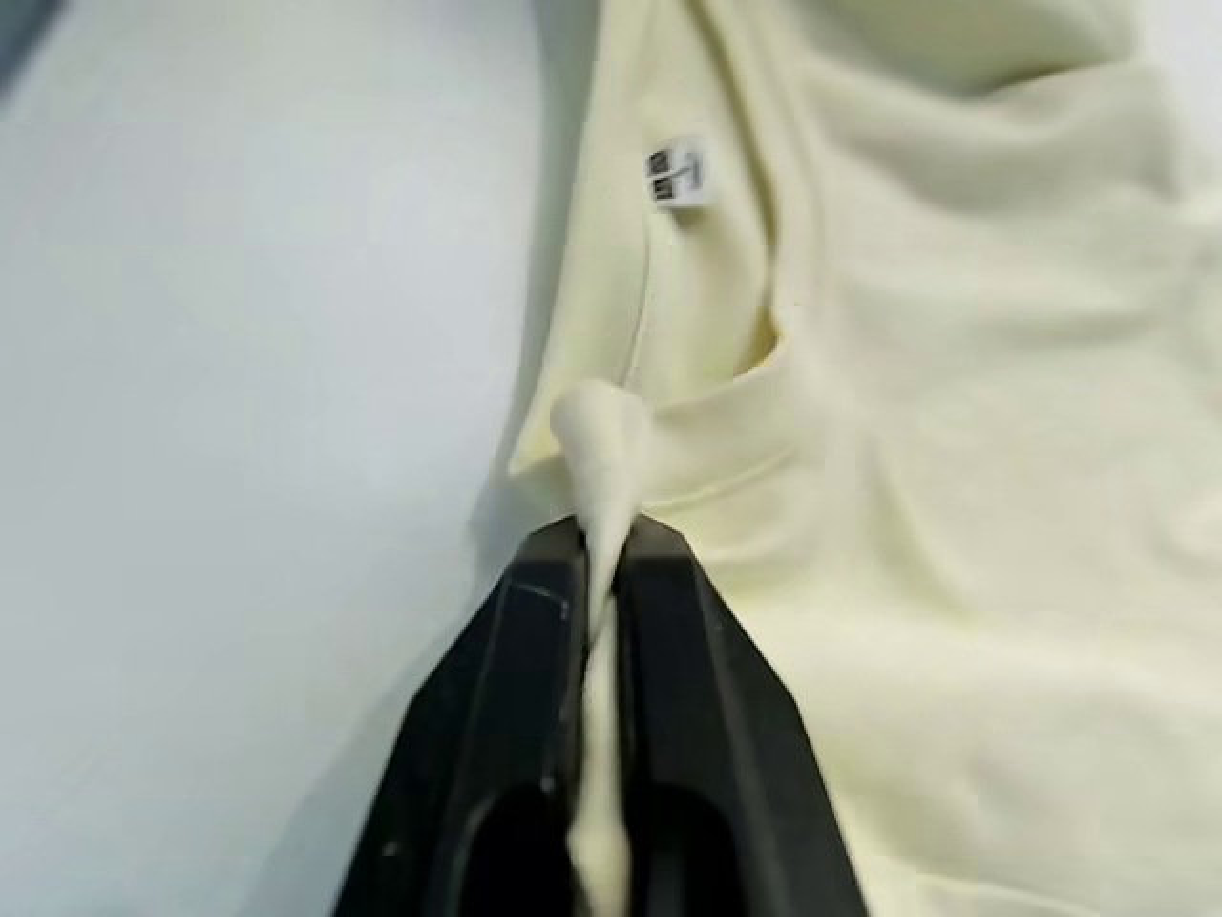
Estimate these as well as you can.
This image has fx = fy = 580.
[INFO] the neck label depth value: 0.12 m.
